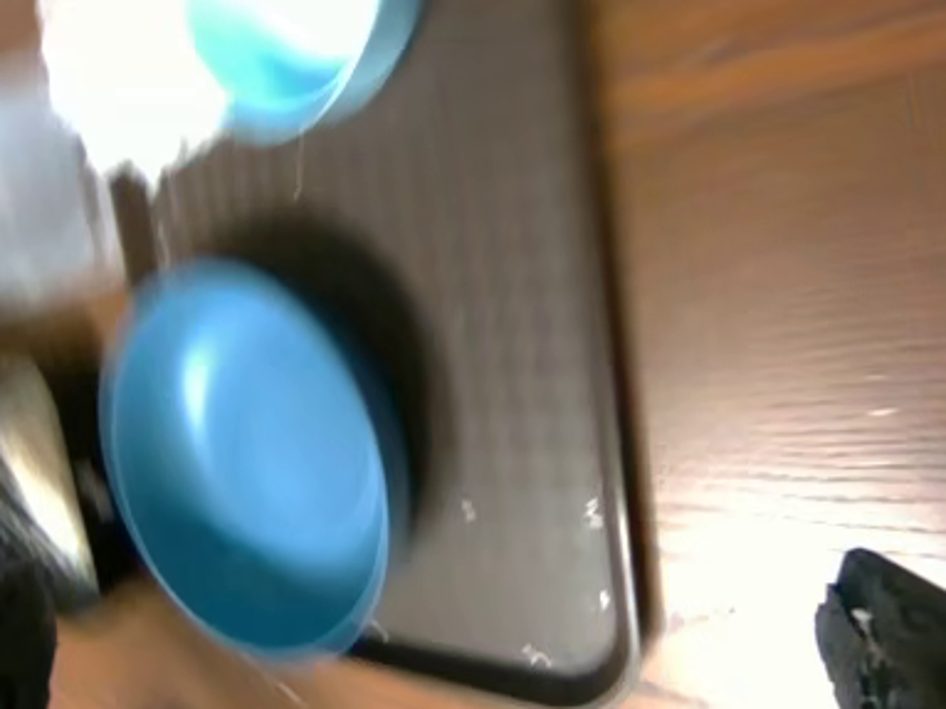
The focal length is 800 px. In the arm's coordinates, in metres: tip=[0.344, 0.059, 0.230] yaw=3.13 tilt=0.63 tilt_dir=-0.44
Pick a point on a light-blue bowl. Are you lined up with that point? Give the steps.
Light-blue bowl: pixel (253, 463)
Going straight down, the gripper lands at: (791, 330)
Offset right in the picture ≈ -0.277 m
Offset up in the picture ≈ -0.105 m
Picture right, in the arm's axes = (cos(yaw), sin(yaw)) = (cos(3.13), sin(3.13)) = (-1.000, 0.012)
Picture up, in the arm's axes = (-sin(yaw), cos(yaw)) = (-0.012, -1.000)
Move = offset right · picture right + offset up · picture up = -0.277 · (-1.000, 0.012) + (-0.105) · (-0.012, -1.000) = (0.278, 0.102) m
Goal = tip + move = (0.344, 0.059) + (0.278, 0.102) = (0.622, 0.161) m
Length of the move = √(0.278² + 0.102²) = 0.296 m
Lined up (within 0.02 m)? 0.296 ≥ 0.02, so no
